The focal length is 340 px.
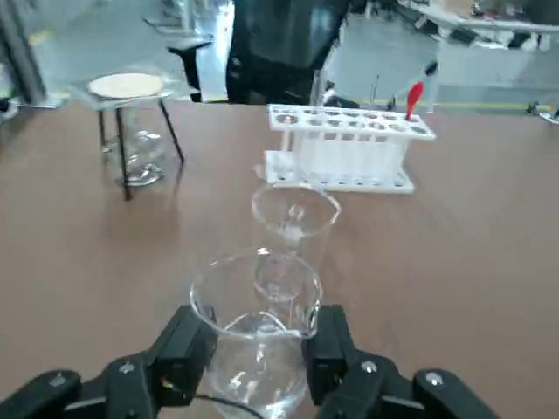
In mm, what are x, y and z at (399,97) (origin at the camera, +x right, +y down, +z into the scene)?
(1031, -1018, 2954)

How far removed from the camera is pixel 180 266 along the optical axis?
36.2cm

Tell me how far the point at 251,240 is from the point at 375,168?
0.23 meters

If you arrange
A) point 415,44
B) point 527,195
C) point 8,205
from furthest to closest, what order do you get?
point 415,44 → point 527,195 → point 8,205

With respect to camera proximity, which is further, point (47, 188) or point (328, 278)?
point (47, 188)

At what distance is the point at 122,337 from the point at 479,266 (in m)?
0.40

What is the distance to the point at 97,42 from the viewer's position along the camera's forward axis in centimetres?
323.4

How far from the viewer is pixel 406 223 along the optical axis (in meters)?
0.46

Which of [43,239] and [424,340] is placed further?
[43,239]

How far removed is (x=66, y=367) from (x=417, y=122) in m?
0.49

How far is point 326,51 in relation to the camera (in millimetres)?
1238

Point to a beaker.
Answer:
(254,301)

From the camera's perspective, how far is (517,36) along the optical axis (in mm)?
2835

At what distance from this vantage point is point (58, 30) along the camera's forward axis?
3.42 meters

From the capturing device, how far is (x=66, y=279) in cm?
33.5

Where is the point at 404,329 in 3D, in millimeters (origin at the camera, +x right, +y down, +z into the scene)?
(120, 114, 328)

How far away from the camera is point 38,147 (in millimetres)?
513

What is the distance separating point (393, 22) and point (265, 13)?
5435 mm
